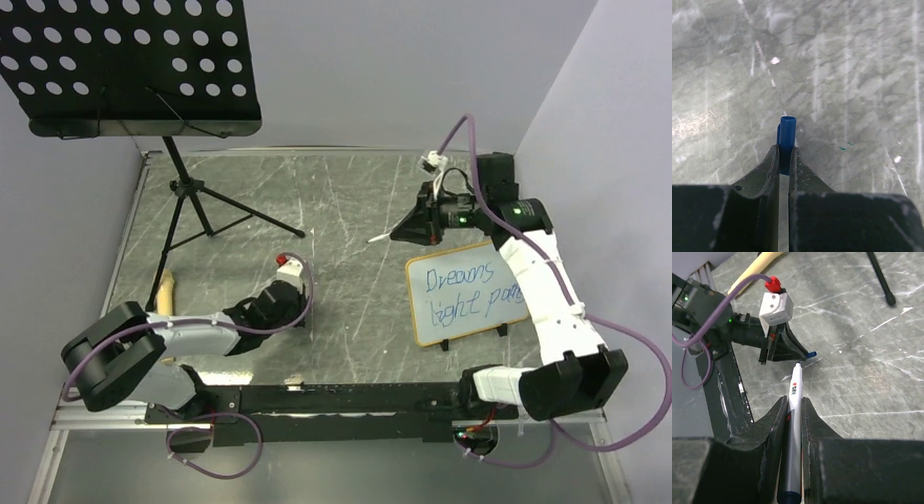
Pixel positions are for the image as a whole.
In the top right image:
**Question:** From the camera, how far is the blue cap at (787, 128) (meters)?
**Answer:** 0.139 m.

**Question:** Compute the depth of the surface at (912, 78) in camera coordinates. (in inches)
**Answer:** 7.9 in.

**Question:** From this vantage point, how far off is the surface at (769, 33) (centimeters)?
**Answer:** 17.0 cm.

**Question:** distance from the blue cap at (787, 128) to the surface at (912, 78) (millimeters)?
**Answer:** 143 mm.

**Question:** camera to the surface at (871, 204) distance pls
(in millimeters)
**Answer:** 34 mm.

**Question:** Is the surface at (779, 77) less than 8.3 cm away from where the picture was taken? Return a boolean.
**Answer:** False

